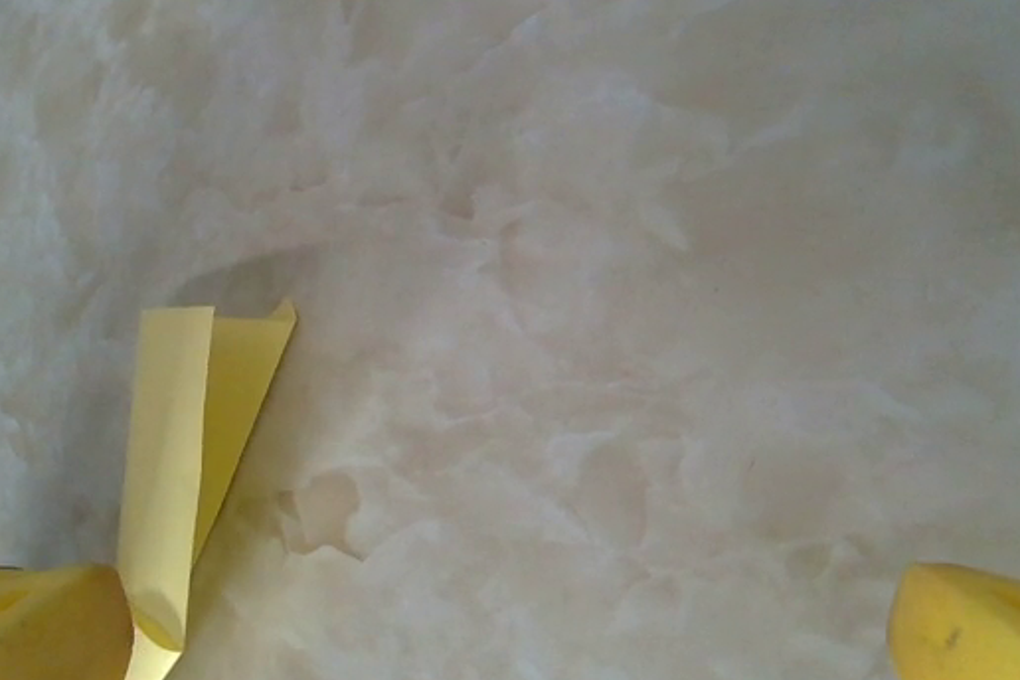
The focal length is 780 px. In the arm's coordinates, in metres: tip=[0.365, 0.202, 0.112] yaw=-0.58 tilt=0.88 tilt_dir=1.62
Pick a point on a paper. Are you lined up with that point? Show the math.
Paper: at (204, 366)
Where the gripper would land, going straight down: (769, 549)
Gap right in the picture ≈ -0.159 m
Gap up in the picture ≈ 0.051 m
Picture right, in the arm's axes = (cos(yaw), sin(yaw)) = (cos(-0.58), sin(-0.58)) = (0.836, -0.548)
Picture up, in the arm's axes = (-sin(yaw), cos(yaw)) = (0.548, 0.836)
Move = gap right × picture right + gap up × picture up = -0.159 × (0.836, -0.548) + 0.051 × (0.548, 0.836) = (-0.105, 0.130) m
New position = tip + move = (0.365, 0.202) + (-0.105, 0.130) = (0.260, 0.332) m
Length of the move = √((-0.105)² + 0.130²) = 0.167 m
Lined up (within 0.02 m)? 0.167 ≥ 0.02, so no
